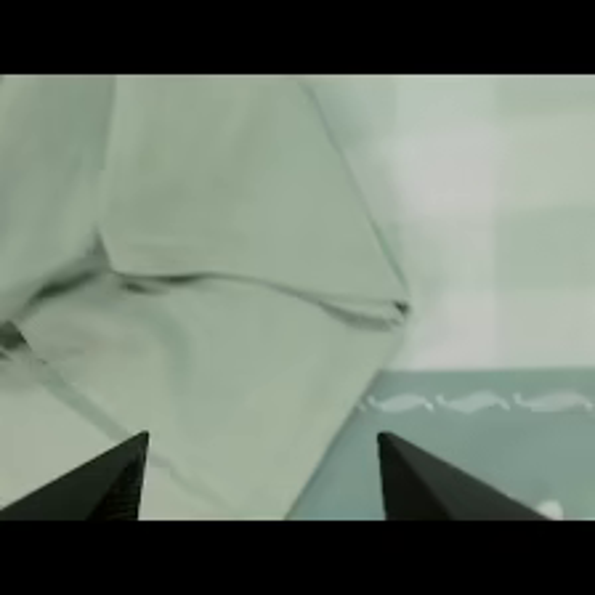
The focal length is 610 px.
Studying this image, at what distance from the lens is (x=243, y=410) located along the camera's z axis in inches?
14.84

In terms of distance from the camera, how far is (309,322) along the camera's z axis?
33.8 cm

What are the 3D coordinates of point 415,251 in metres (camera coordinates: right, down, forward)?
(0.078, -0.040, 0.302)

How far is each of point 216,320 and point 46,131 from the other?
0.15 meters

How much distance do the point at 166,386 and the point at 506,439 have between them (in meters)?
0.20

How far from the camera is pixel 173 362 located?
38.2 centimetres

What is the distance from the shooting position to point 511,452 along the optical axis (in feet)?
1.05

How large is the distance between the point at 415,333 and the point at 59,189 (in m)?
0.22

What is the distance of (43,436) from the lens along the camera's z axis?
0.45m

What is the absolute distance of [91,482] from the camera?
15.2 cm

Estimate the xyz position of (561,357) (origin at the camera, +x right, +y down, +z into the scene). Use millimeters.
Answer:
(146, 13, 295)

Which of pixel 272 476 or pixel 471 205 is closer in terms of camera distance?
pixel 471 205

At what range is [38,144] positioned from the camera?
1.178 feet

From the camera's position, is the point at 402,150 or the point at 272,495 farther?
the point at 272,495

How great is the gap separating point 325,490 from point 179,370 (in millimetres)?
117

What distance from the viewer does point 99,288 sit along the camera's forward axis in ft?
1.26

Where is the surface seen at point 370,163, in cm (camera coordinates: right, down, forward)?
(5.4, -8.1, 29.5)

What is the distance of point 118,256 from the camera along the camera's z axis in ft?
1.20

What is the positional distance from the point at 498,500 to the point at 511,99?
0.19m

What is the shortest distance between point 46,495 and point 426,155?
0.23m
